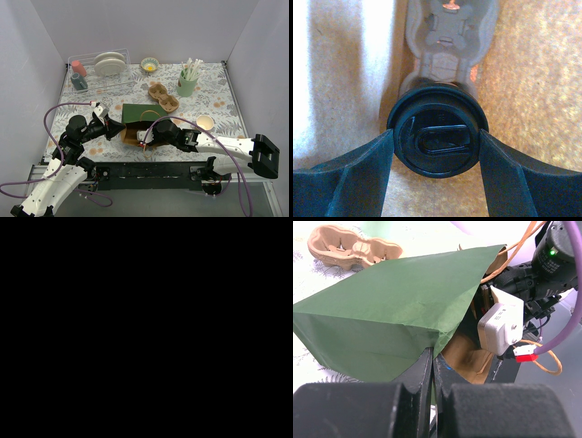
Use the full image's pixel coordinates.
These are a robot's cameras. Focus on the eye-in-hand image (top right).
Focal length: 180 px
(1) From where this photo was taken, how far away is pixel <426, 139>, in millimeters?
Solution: Approximately 139 mm
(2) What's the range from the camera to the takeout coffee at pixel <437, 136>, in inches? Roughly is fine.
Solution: Approximately 5 in
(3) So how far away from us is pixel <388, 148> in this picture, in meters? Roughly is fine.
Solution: Approximately 0.12 m
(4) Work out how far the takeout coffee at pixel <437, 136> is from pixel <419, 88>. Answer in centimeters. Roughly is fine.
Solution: Approximately 4 cm
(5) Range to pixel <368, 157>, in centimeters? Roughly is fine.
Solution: Approximately 9 cm
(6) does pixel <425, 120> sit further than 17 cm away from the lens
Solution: No
